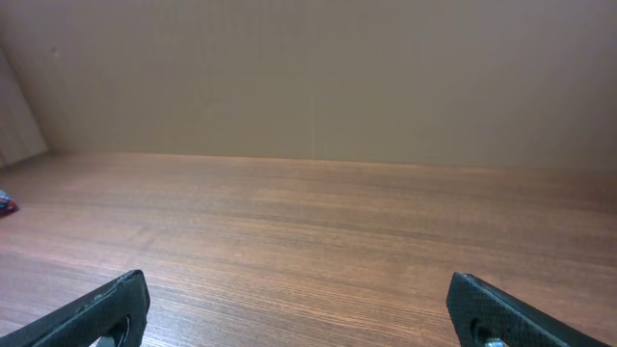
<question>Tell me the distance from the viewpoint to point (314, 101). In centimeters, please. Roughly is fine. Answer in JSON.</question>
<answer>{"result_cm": 60}</answer>
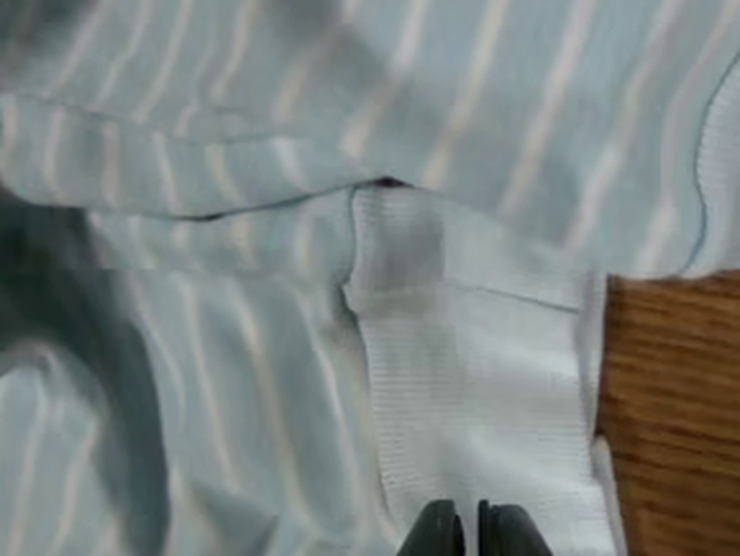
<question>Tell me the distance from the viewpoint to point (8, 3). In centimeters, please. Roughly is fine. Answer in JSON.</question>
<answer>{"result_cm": 14}</answer>
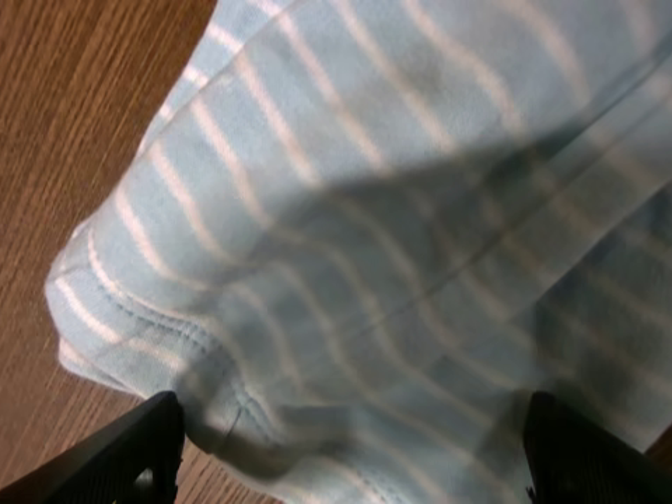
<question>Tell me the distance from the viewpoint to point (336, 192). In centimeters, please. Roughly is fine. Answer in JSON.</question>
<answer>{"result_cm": 9}</answer>
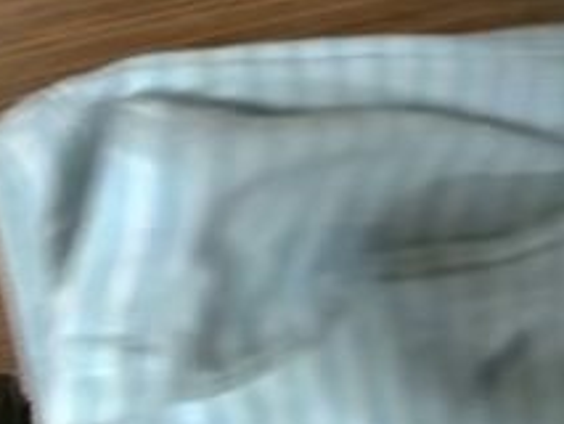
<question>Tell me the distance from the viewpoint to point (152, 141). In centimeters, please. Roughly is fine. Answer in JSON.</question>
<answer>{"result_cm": 20}</answer>
